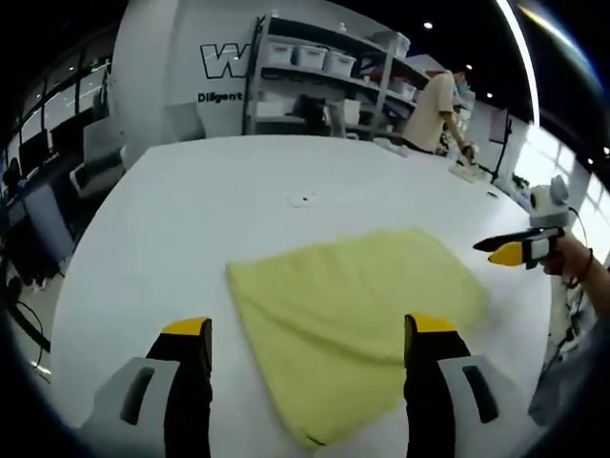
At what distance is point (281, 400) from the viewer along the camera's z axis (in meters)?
0.123

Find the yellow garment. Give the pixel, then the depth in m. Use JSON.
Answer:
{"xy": [357, 320], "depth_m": 0.195}

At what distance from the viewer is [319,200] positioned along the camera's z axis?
1.306 feet

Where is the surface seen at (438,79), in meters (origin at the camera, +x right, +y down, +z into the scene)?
(0.985, -1.135, 0.980)

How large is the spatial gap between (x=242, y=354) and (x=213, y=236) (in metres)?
0.178

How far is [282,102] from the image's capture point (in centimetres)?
185.9

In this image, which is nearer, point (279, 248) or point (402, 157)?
point (279, 248)

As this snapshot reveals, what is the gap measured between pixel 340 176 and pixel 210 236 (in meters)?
0.377

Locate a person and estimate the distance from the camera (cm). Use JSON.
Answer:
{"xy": [434, 109], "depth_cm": 110.6}

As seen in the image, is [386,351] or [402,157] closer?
[386,351]

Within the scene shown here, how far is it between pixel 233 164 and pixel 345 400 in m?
0.549

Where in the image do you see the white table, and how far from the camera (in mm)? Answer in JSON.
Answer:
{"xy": [191, 219], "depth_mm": 294}

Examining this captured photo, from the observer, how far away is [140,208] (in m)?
0.296

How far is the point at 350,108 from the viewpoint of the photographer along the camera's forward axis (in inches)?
81.43

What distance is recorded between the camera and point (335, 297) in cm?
21.7

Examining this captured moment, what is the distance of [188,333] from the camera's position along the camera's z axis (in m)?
0.077

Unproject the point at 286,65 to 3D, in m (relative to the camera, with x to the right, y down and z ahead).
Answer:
(-0.211, -1.488, 1.392)

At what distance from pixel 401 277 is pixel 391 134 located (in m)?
2.763

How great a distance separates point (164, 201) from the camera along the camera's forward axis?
1.068ft
